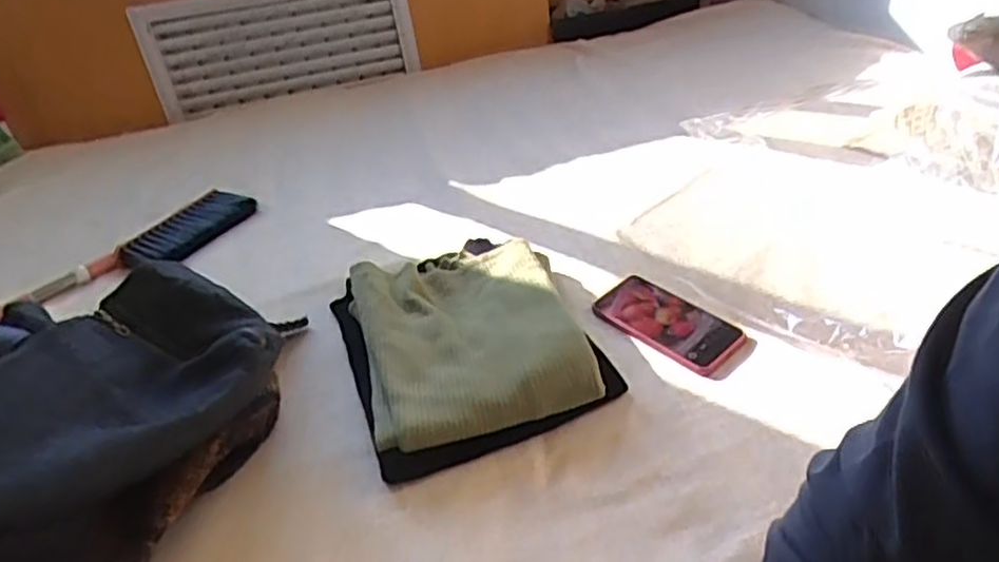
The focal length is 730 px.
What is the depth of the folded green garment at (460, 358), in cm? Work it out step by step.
Edges: (370, 400), (596, 357)
Physical size across the line of sight: about 25.6 cm
Apparent size = sqrt((596 - 370)^2 + (400 - 357)^2) = 230 px
Depth = focal length * physical size / apparent size = 730 * 25.6 / 230 = 81.3 cm
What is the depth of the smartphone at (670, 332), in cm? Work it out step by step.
Edges: (608, 290), (731, 357)
Physical size across the line of sight: about 15.9 cm
Apparent size = sqrt((731 - 608)^2 + (357 - 290)^2) = 140 px
Depth = focal length * physical size / apparent size = 730 * 15.9 / 140 = 82.9 cm
